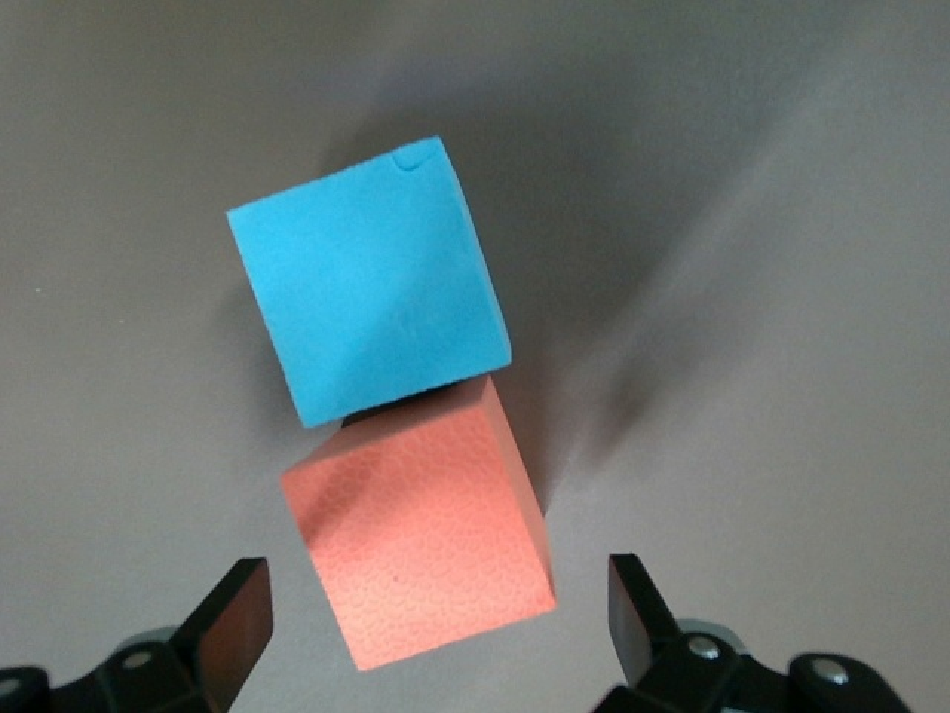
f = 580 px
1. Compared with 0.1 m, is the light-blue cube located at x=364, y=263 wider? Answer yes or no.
no
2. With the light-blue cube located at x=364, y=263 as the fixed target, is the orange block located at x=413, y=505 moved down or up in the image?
up
